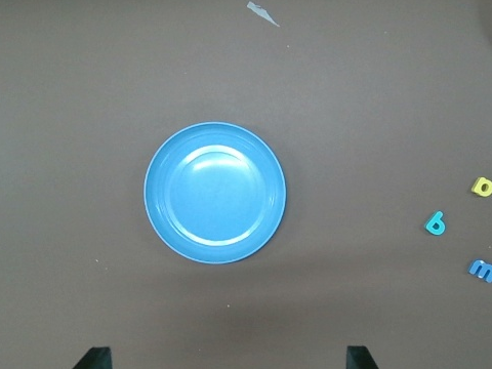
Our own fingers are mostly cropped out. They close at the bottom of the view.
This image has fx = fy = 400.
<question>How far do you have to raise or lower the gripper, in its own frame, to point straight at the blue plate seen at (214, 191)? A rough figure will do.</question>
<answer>0.05 m up</answer>
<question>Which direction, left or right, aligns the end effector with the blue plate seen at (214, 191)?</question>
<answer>left</answer>
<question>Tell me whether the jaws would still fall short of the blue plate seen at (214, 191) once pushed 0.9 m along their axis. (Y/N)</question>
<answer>N</answer>
